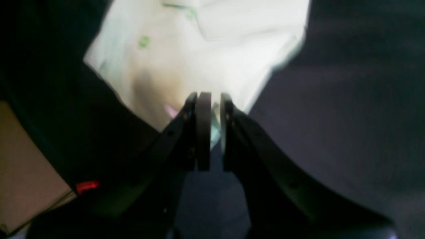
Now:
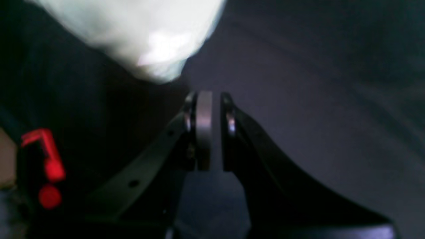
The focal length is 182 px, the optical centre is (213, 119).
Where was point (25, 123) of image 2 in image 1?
[79, 173]
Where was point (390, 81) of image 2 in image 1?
[394, 189]
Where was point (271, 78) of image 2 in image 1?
hidden
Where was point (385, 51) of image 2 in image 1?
[393, 161]
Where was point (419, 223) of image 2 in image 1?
out of view
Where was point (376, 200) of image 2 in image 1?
out of view
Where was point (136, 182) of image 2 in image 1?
on the gripper
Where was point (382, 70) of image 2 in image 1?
[388, 178]
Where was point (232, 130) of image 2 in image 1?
on the gripper
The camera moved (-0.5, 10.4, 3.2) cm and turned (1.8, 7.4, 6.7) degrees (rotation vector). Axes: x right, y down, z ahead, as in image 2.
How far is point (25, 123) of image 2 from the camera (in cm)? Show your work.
In image 1: (79, 173)
Lens distortion: small
Corrected for the turn = (79, 173) rotated by (-1.8, -7.4, -6.7) degrees = (46, 205)
Parallax in y = 205 - 123 = 82 px
Pixels from centre = 205 - 119 = 86 px
Depth = (focal length × move down - pixels from centre × move ahead) / parallax = (182 × 10.4 - 86 × 3.2) / 82 = (1892.8 - 275.2) / 82 = 1617.6 / 82 = 19.7 cm
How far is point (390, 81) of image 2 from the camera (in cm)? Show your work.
In image 1: (394, 189)
Lens distortion: too large to triangulate
Depth by eye ≈ 19.3 cm
